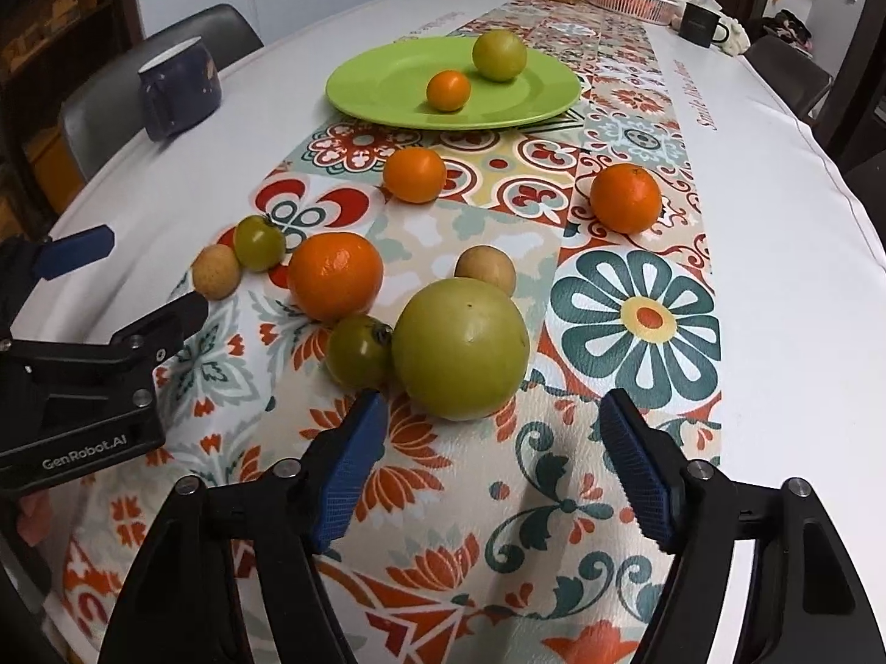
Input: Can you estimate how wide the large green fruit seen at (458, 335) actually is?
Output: Around 0.04 metres across.
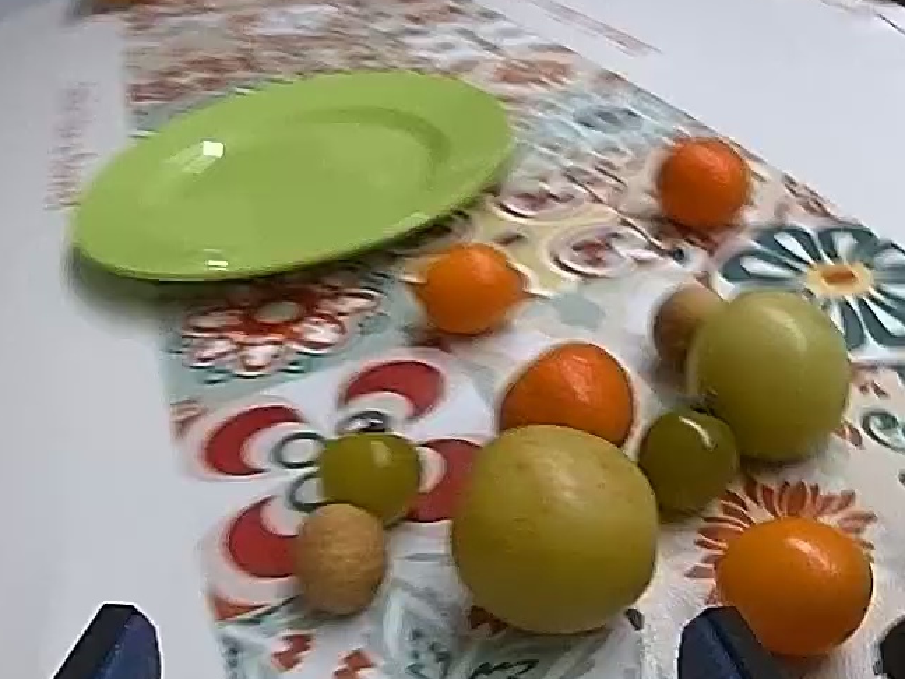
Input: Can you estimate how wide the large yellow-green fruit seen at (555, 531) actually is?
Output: Around 0.05 metres across.
